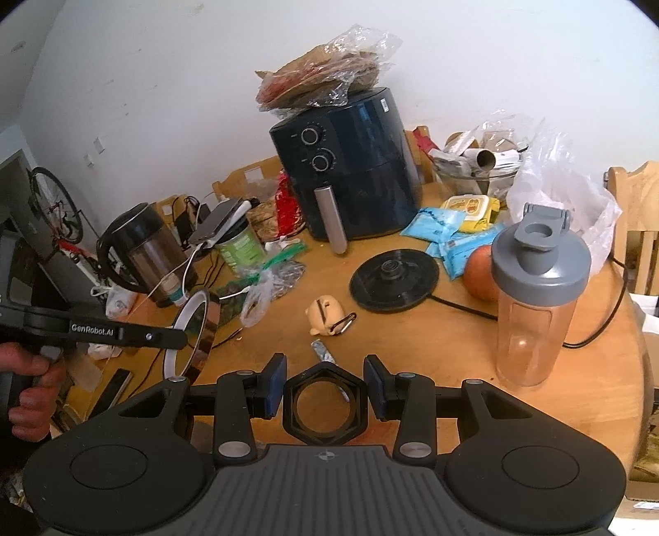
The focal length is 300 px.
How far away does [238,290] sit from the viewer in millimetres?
607

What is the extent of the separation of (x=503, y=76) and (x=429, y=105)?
230 millimetres

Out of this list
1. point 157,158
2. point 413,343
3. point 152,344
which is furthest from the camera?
point 157,158

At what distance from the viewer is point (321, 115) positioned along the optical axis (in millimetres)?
481

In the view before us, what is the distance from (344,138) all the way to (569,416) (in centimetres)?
53.8

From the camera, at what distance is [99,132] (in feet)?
3.825

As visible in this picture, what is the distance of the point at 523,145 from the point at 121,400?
102.7 centimetres

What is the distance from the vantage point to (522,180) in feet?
1.170

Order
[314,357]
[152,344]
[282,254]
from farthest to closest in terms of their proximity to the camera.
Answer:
[282,254] → [314,357] → [152,344]

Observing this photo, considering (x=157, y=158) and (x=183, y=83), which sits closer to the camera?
(x=183, y=83)

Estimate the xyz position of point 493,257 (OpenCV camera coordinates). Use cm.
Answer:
(13.7, -2.5, 22.6)

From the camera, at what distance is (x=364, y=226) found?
617mm

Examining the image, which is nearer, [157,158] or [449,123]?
[449,123]

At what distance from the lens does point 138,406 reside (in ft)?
0.226

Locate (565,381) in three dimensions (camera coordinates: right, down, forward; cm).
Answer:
(27.8, 10.8, 26.6)

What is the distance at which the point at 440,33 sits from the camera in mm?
546

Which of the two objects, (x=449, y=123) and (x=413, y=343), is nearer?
(x=413, y=343)

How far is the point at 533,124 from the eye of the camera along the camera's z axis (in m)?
0.525

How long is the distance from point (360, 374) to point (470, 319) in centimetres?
17.1

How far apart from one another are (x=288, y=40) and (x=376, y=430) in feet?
3.247

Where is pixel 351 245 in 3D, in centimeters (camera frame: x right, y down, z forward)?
(5.5, -9.0, 65.4)

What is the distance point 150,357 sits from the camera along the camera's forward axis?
0.601 meters

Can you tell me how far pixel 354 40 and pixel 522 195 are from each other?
377 mm
